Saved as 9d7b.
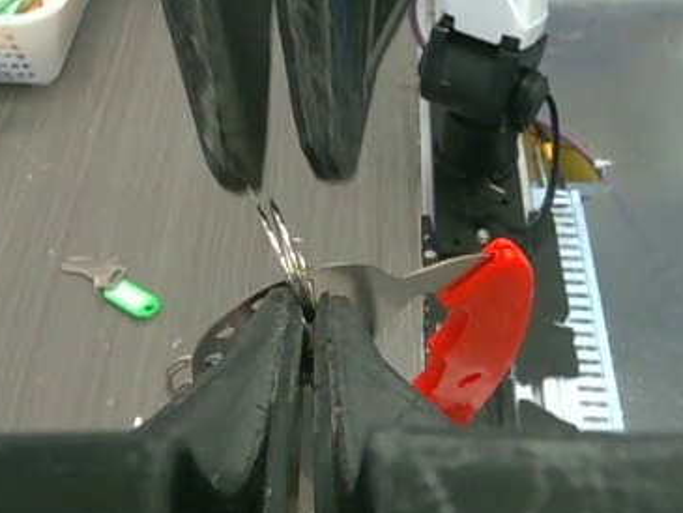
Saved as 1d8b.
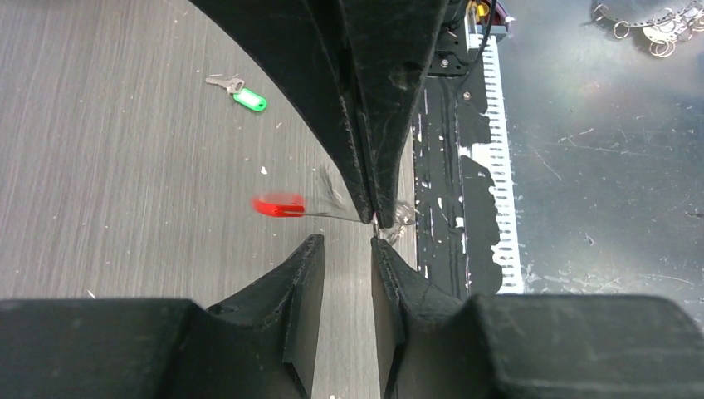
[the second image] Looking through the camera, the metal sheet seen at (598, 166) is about 476 mm away.
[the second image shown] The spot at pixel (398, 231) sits 443 mm from the camera.
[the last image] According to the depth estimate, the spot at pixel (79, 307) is 35 mm from the camera.
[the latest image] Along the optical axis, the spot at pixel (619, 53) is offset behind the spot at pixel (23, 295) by 121 mm.
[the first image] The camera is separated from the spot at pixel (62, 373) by 566 mm.
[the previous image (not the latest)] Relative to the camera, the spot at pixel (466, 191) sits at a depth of 649 mm.
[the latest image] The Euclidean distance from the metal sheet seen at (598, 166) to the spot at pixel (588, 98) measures 102 mm.
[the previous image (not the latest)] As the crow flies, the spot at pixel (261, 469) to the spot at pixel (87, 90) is 729 mm.
